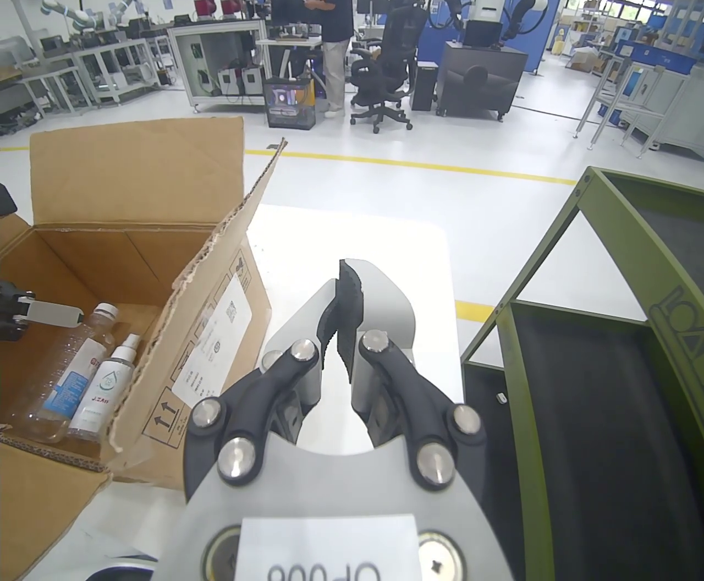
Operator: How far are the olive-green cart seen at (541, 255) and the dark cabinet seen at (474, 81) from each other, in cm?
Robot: About 313.5 centimetres.
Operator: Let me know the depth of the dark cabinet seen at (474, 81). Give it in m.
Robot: About 2.587 metres.
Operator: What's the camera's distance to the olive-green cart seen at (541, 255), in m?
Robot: About 0.511 metres.
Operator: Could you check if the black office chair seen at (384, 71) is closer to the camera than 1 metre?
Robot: Nope.
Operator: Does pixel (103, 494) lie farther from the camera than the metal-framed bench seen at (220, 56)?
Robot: Nope.
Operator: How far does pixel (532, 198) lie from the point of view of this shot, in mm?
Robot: About 1802 millimetres.
